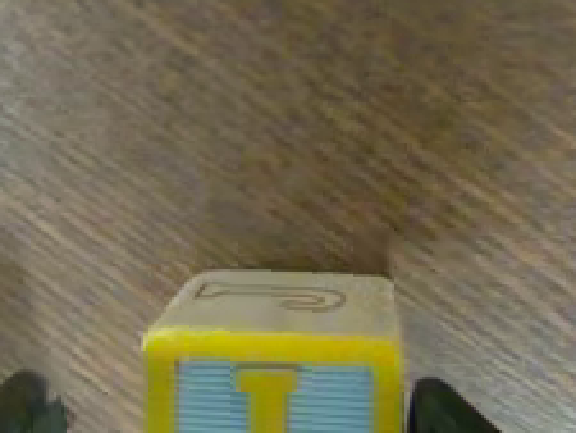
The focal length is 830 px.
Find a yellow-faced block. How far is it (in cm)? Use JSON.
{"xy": [272, 344], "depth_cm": 9.3}
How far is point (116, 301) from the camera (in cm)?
12.8
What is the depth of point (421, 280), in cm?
12.1
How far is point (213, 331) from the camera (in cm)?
9.5
